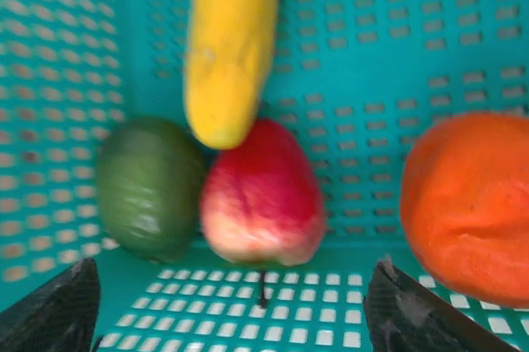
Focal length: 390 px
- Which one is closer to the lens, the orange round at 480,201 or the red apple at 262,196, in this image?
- the orange round
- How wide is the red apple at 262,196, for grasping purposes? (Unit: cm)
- about 5.6 cm
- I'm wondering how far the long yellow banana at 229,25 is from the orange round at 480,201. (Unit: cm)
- about 12.2 cm
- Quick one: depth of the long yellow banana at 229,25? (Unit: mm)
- about 177 mm
